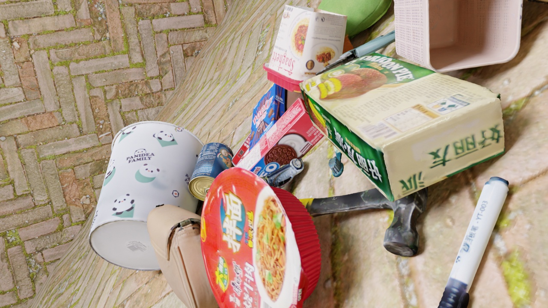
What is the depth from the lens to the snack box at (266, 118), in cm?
74.6
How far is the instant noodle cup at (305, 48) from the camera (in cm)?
64.3
